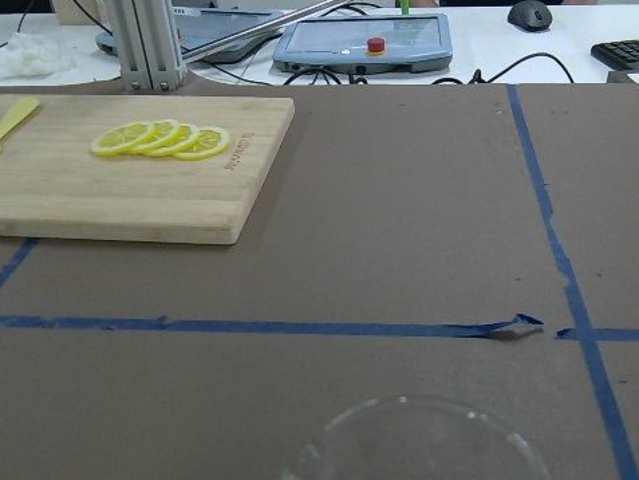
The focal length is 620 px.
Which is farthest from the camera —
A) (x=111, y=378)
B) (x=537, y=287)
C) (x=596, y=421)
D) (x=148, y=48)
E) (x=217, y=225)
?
(x=148, y=48)

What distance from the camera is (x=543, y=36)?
1110 millimetres

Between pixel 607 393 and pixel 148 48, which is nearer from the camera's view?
pixel 607 393

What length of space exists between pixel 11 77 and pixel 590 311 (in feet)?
3.389

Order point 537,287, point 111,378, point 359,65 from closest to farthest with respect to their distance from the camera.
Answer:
point 111,378 < point 537,287 < point 359,65

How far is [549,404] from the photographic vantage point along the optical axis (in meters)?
0.327

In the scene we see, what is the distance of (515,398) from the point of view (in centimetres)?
33.2

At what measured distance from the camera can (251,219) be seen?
495 millimetres

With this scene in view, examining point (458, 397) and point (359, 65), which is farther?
point (359, 65)

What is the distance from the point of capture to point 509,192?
0.504m

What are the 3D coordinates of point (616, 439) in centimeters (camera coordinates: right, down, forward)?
(15.2, 10.2, 30.6)

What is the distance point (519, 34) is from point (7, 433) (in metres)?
1.064

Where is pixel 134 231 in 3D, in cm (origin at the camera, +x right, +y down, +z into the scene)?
(-13.7, -0.6, 47.3)

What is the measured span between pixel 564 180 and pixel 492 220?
9.3 centimetres

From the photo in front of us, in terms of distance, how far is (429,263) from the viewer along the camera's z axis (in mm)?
435

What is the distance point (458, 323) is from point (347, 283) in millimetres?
82

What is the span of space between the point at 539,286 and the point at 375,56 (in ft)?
2.197

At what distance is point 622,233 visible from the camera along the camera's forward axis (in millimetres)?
446

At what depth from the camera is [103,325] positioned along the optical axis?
408mm

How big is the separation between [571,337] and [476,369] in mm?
66

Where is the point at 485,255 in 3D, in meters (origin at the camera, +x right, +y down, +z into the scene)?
(0.119, 0.011, 0.437)

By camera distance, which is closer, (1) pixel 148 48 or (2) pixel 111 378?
(2) pixel 111 378

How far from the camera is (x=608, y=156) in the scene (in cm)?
54.0
